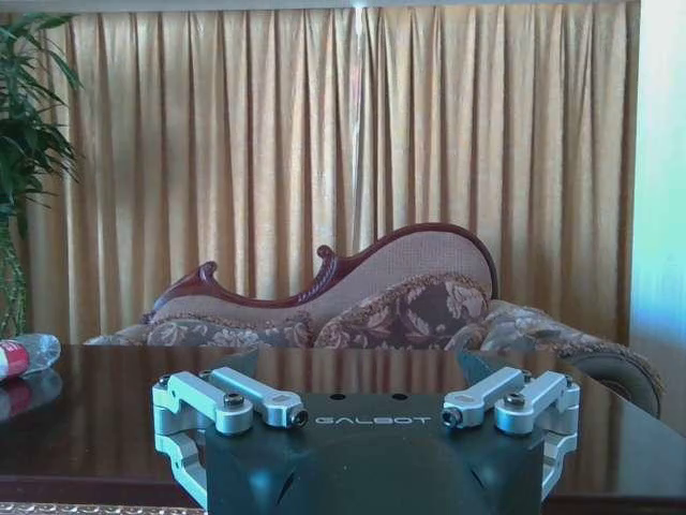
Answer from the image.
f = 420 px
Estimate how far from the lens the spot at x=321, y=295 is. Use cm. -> 199.6
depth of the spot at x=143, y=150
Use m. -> 2.527
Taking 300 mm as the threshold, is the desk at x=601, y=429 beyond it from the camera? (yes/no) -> Yes.
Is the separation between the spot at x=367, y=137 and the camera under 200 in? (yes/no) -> Yes.
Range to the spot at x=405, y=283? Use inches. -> 68.4
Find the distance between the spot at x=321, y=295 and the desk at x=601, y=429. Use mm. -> 1559
